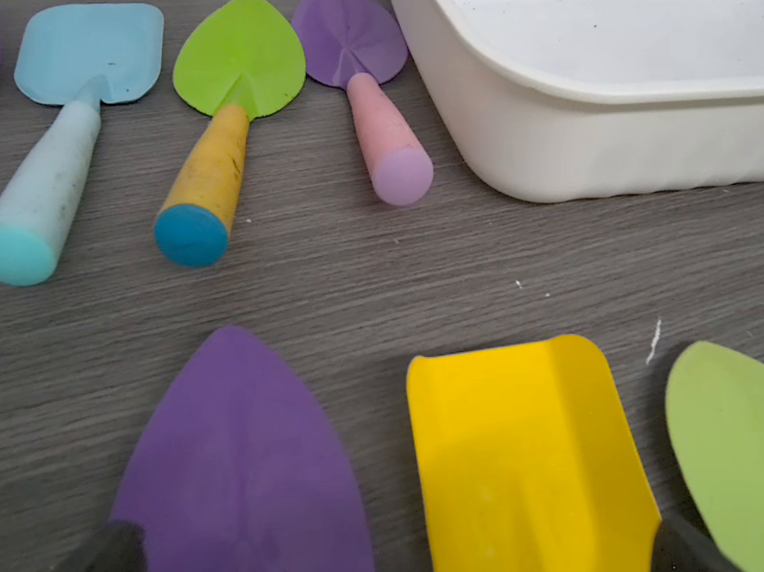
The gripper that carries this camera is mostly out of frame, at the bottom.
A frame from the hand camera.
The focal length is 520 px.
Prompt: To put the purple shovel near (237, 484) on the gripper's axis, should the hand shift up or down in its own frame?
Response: Move down.

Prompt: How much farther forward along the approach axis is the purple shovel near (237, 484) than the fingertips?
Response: 4.4 cm ahead.

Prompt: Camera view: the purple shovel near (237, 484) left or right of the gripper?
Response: Pretty sure it's left.

